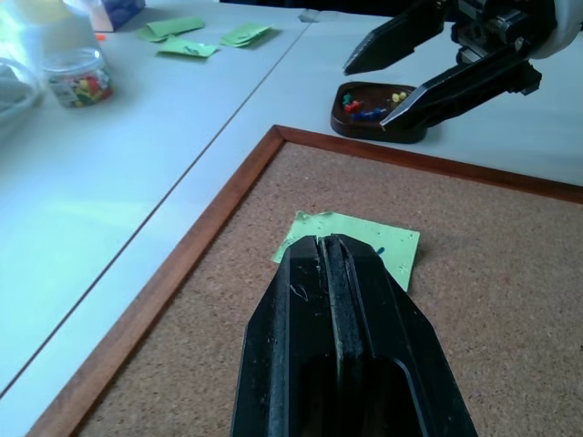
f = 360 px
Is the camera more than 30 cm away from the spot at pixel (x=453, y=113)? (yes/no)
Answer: no
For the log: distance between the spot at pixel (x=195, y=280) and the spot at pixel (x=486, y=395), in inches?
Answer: 6 in
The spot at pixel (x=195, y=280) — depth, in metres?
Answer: 0.21 m
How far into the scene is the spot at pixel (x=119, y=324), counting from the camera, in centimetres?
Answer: 19 cm
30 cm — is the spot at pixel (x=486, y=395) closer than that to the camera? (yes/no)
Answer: yes
